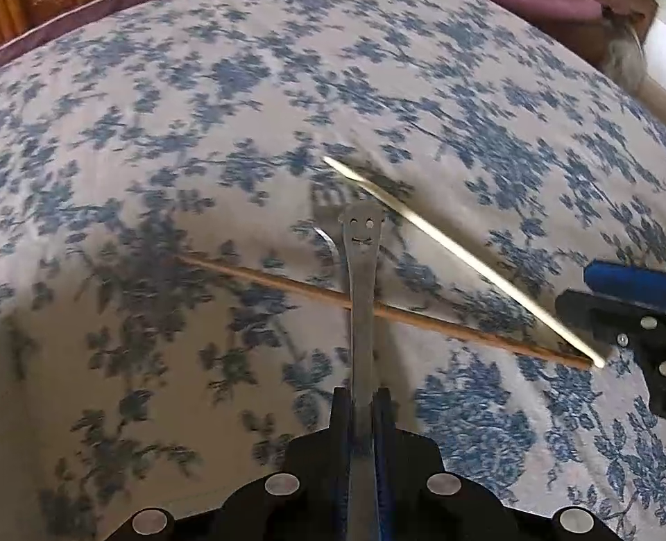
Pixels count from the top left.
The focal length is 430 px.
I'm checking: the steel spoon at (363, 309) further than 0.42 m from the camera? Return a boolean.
False
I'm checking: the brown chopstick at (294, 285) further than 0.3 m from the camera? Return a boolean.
False
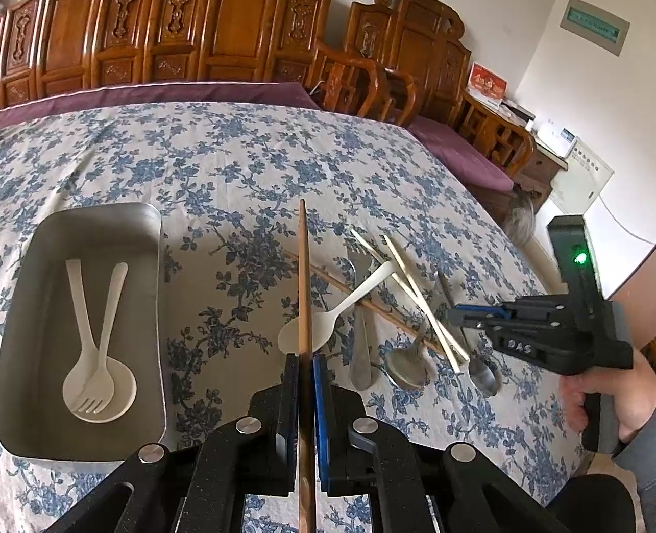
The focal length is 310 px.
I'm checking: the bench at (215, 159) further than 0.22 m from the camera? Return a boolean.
True
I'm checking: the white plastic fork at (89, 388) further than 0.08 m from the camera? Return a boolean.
True
